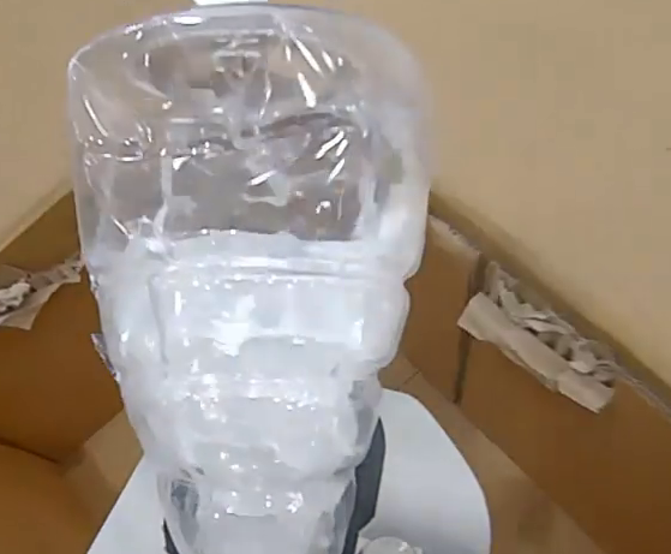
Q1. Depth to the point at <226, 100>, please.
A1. 8.9 centimetres.

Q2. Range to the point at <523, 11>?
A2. 23.2 centimetres.

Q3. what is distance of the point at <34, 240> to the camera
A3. 26.1 centimetres.

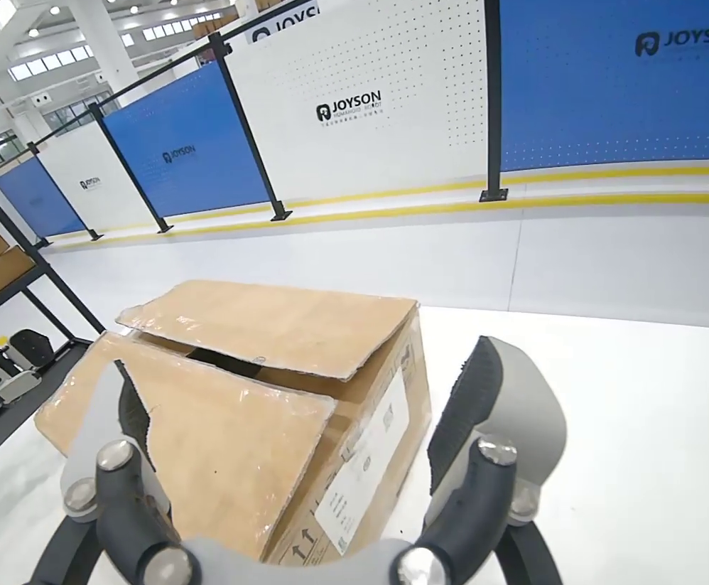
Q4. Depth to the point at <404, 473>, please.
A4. 31.7 centimetres.

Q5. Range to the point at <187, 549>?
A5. 5.3 centimetres.

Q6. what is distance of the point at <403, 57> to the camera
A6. 183.9 centimetres.

